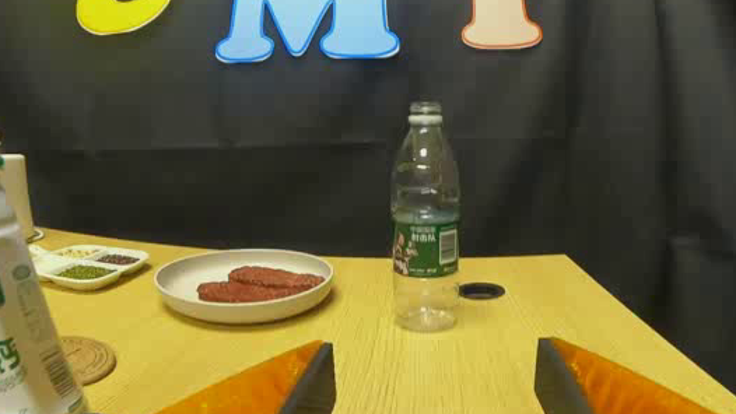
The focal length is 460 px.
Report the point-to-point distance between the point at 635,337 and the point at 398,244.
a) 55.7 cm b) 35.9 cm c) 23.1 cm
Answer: c)
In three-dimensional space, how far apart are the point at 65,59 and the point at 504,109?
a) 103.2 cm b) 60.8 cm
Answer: a)
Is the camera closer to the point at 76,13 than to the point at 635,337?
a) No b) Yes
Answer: a)
